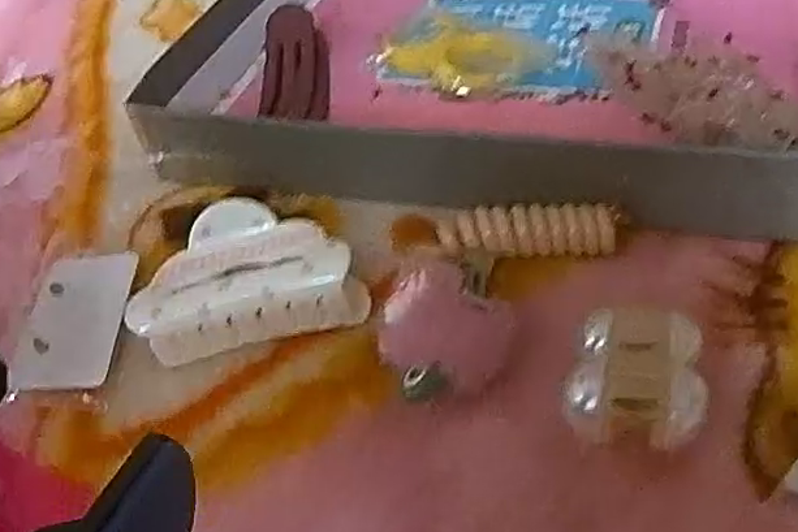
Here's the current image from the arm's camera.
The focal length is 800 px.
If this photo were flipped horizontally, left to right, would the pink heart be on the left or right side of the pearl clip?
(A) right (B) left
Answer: (A)
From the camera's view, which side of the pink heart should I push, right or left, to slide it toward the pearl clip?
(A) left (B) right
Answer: (A)
